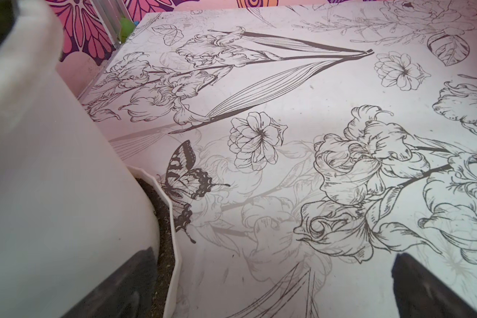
| TCP vertical move in camera frame for the white flowerpot near (45, 212) | up |
| left/right shift for the white flowerpot near (45, 212) | 7.8 centimeters left |
